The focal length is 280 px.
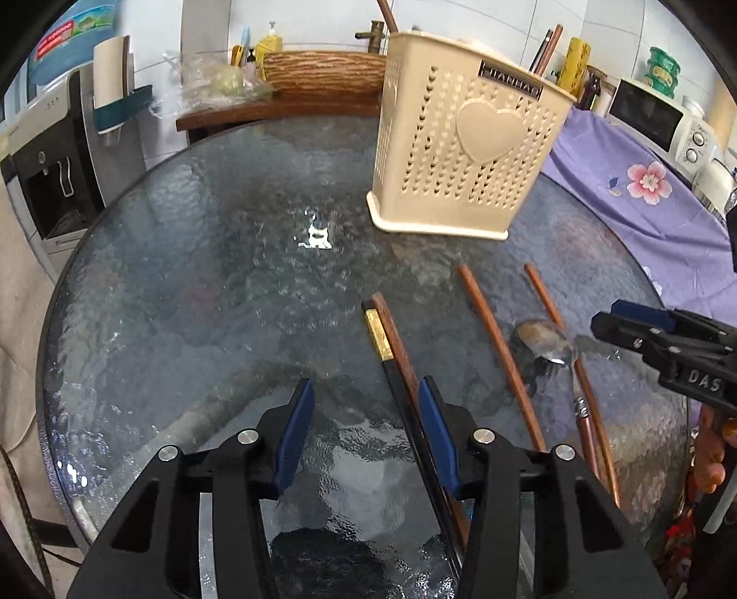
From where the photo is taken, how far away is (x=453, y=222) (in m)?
0.226

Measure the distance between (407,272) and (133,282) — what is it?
0.208 meters

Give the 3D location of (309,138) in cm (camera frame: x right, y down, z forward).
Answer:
(-8.7, -25.6, 35.9)

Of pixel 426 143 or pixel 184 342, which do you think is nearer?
pixel 184 342

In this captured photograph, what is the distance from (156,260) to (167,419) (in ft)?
0.428

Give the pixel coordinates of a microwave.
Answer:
[658,115]

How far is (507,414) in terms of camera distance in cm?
13.8

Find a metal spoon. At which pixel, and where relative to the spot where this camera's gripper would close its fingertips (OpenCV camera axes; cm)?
(547, 341), offset (11.9, -1.4, 2.8)

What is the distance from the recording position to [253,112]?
0.523 meters

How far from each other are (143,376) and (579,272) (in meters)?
0.386

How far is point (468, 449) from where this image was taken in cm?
7.4

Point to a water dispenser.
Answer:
(60, 152)

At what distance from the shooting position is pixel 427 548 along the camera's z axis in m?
0.091

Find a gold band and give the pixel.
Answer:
[377, 335]

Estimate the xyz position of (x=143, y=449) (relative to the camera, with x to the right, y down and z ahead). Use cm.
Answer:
(-11.5, 7.1, 9.6)

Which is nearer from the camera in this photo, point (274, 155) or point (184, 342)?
point (184, 342)

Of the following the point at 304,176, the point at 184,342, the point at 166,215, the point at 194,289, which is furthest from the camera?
the point at 304,176

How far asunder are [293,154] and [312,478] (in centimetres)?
34.9

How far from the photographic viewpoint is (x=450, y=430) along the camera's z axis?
8.3cm

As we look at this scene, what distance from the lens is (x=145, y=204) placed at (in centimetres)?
22.0

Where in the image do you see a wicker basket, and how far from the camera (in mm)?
(322, 74), 503 mm

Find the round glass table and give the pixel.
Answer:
[207,276]

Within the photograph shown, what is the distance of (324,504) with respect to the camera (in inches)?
3.99
